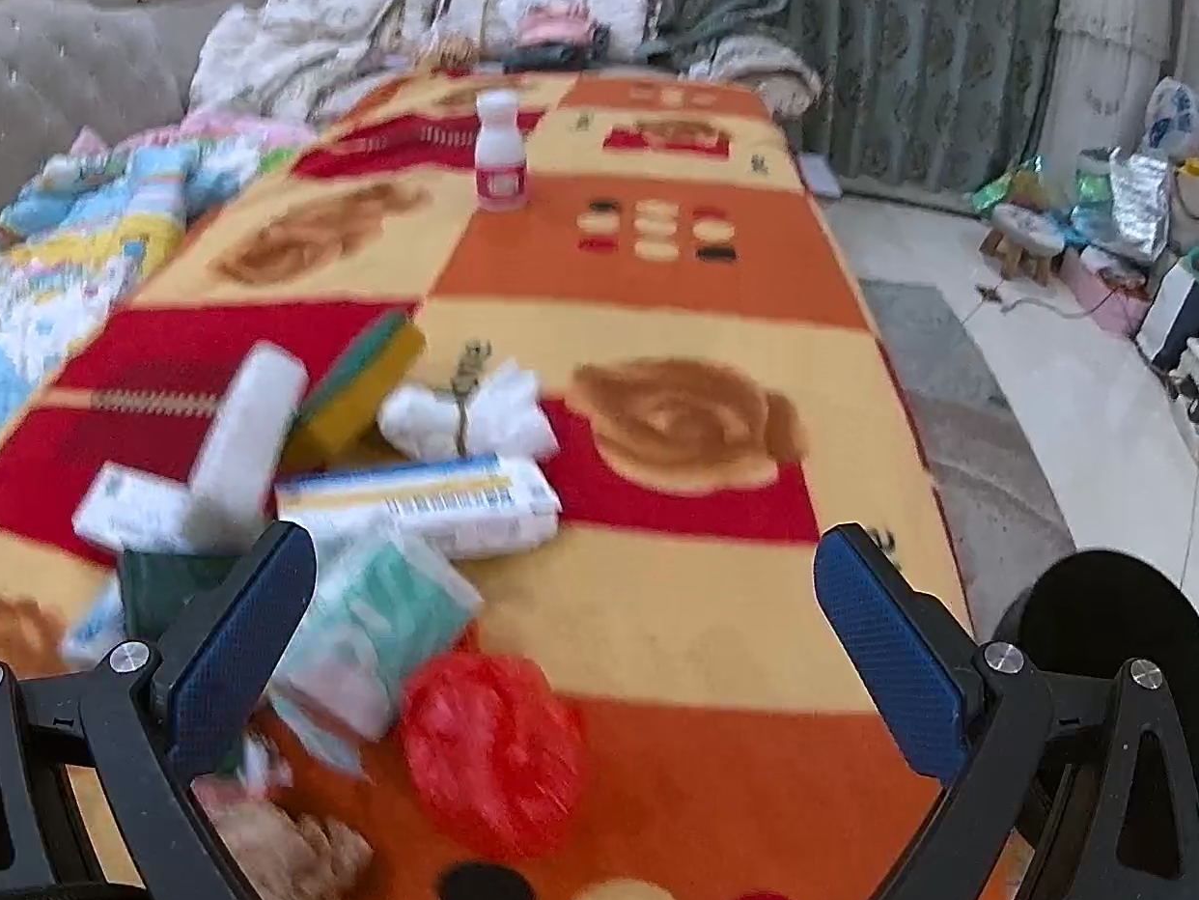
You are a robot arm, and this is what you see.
If the items were listed from top to bottom as they appear in the image, would the tissue pack come after the green-yellow sponge?
[A] no [B] yes
Answer:
B
Measuring sideways from the green-yellow sponge, which edge of the frame, right or left, could a ruler reach in the shortest distance?
[A] left [B] right
Answer:
A
